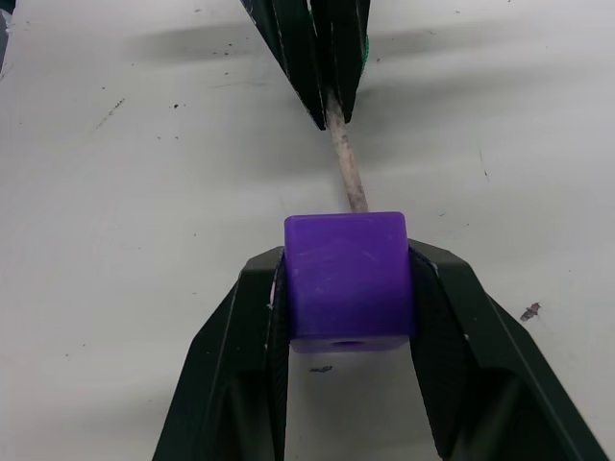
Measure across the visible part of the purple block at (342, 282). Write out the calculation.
Physical span: about 2.6 cm
Edge pixels: (288, 285), (410, 280)
Span in pixels = sqrt((410 - 288)^2 + (285 - 280)^2) = 122 px
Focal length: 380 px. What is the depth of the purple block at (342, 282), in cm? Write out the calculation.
Depth = focal length * physical span / span in pixels = 380 * 2.6 / 122 = 8.1 cm
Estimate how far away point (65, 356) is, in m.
0.099
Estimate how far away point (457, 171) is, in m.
0.118
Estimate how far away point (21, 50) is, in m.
0.149
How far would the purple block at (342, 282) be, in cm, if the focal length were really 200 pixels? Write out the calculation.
Depth = focal length * physical span / span in pixels = 200 * 2.6 / 122 = 4.3 cm
